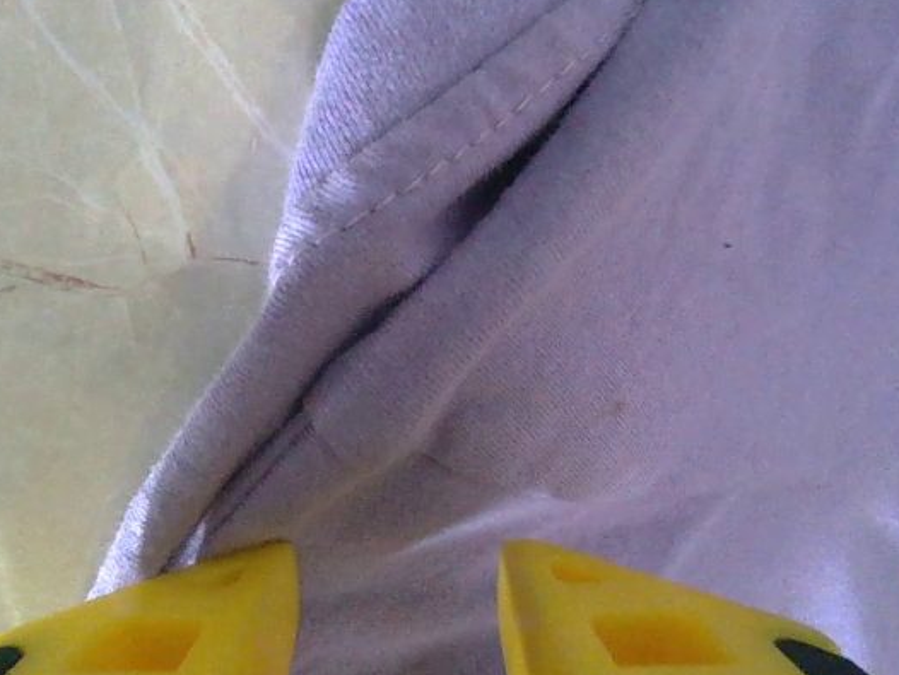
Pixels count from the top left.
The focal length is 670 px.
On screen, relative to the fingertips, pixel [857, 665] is lower.
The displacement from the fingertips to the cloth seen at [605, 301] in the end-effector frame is 3.1 cm right, 3.2 cm up and 2.1 cm forward.
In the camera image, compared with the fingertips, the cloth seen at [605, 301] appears higher.
